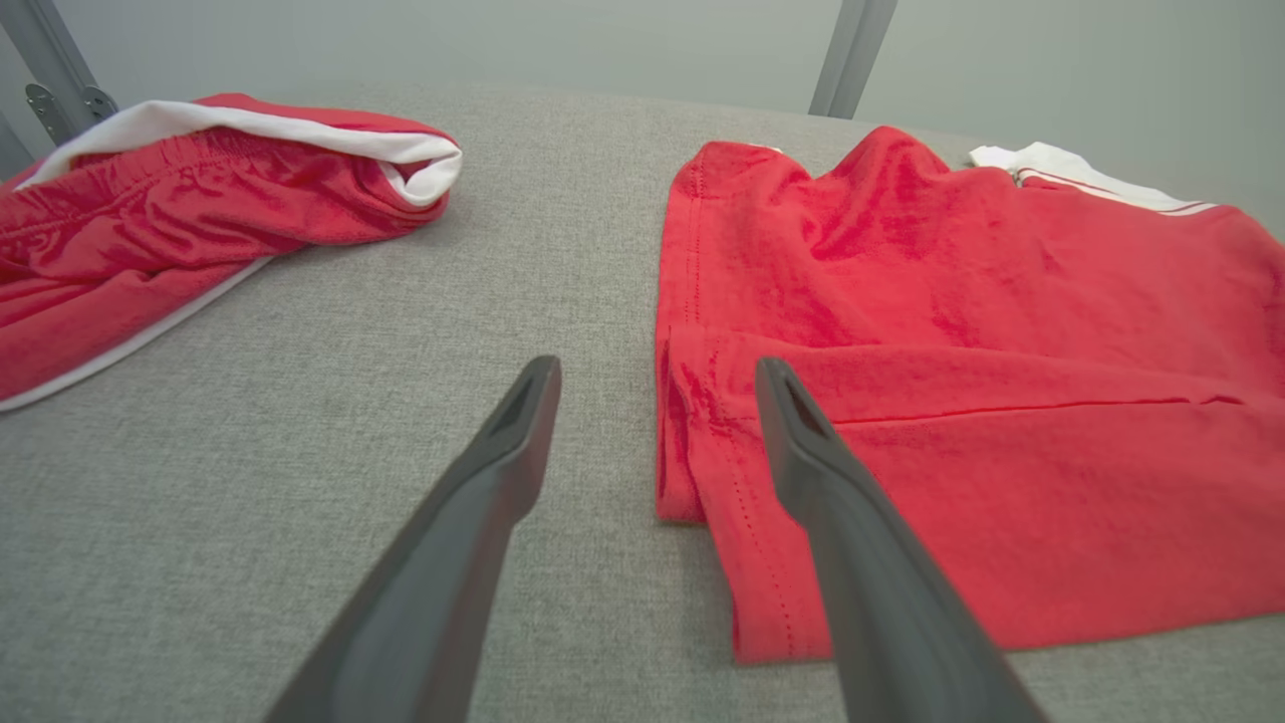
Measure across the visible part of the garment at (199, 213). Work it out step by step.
True span ≈ 7.2 cm
Edges: (150, 103), (232, 285)
Apparent span = sqrt((232 - 150)^2 + (285 - 103)^2) = 200 px
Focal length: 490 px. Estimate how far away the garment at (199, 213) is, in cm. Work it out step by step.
Distance = focal length * true span / apparent span = 490 * 7.2 / 200 = 17.6 cm
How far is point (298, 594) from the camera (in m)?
0.123
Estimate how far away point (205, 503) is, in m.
0.134
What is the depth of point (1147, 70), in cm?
66.8
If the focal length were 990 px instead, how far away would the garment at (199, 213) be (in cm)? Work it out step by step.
Distance = focal length * true span / apparent span = 990 * 7.2 / 200 = 35.6 cm
